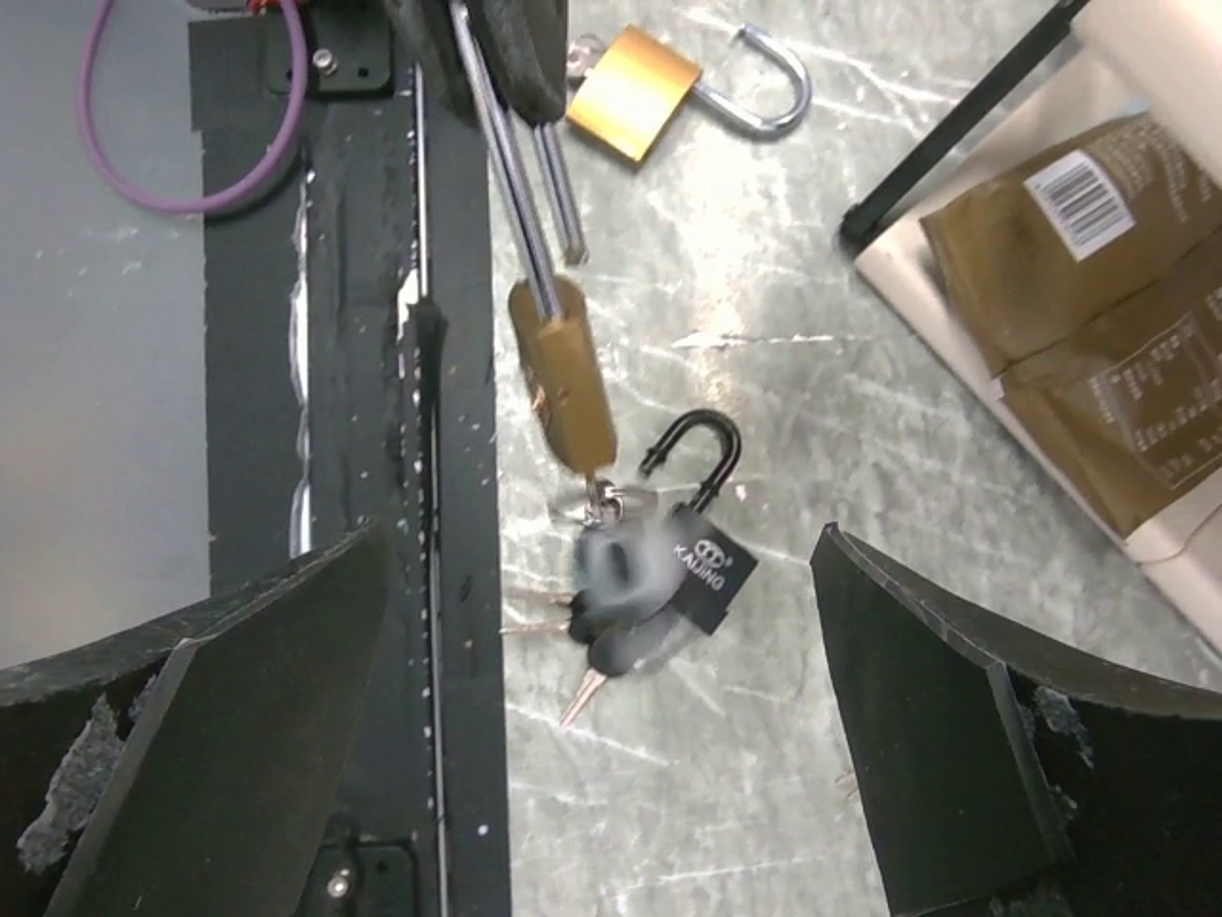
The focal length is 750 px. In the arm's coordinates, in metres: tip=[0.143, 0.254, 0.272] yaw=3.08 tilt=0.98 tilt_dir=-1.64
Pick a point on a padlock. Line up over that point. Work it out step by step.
Padlock: at (556, 373)
Spot straight below the gripper: (611, 537)
Error right in the picture ~ -0.006 m
Error up in the picture ~ 0.027 m
Picture right, in the arm's axes = (cos(yaw), sin(yaw)) = (cos(3.08), sin(3.08)) = (-0.998, 0.062)
Picture up, in the arm's axes = (-sin(yaw), cos(yaw)) = (-0.062, -0.998)
Move = error right * picture right + error up * picture up = -0.006 * (-0.998, 0.062) + 0.027 * (-0.062, -0.998) = (0.004, -0.027) m
Target = tip + move = (0.143, 0.254) + (0.004, -0.027) = (0.147, 0.227) m
Distance to move = sqrt(0.004**2 + (-0.027)**2) = 0.027 m
Lined up before the move (within 0.02 m)? 0.027 >= 0.02, so no
